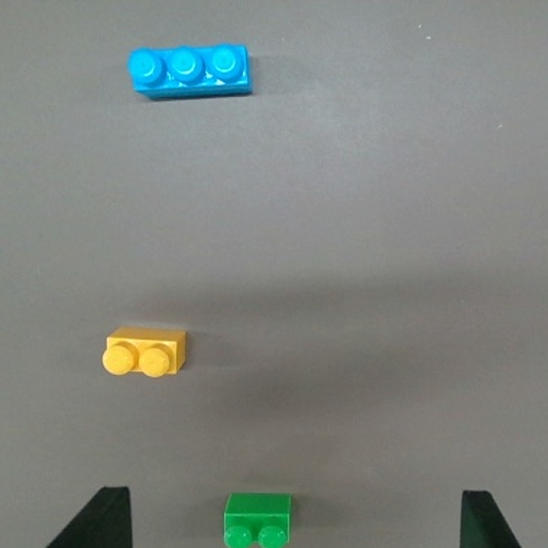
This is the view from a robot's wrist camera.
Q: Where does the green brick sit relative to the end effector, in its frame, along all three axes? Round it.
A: 7 cm left / 19 cm down / 36 cm forward.
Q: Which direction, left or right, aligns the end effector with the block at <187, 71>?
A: Left.
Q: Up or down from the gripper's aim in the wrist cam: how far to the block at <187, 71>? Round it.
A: 21 cm up.
